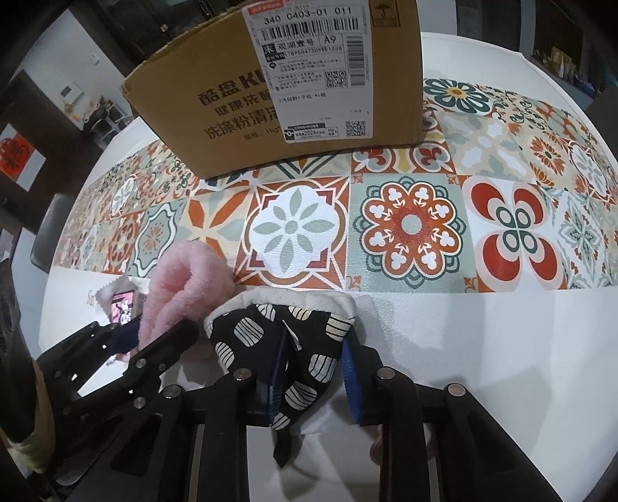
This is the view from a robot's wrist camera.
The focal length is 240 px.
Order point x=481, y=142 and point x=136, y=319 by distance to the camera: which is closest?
point x=136, y=319
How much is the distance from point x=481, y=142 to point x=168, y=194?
35.7cm
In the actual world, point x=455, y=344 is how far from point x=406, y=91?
17.1cm
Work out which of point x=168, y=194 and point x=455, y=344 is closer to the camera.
point x=455, y=344
